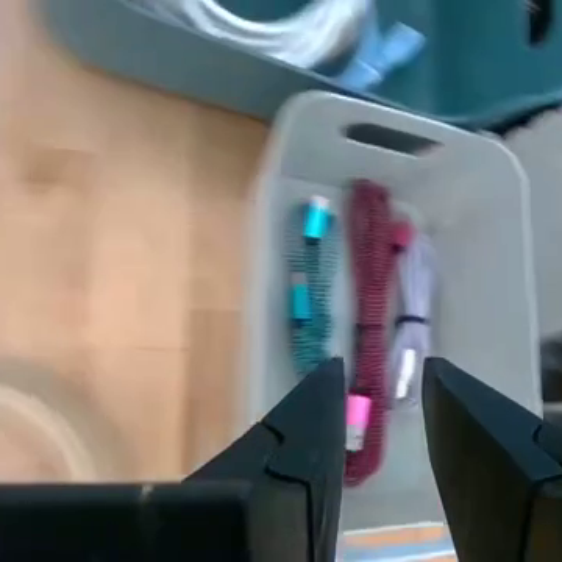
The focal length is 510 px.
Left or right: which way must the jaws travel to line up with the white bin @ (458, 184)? Right.
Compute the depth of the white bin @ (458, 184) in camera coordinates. Approximately 285 mm.
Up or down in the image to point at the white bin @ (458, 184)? Up.
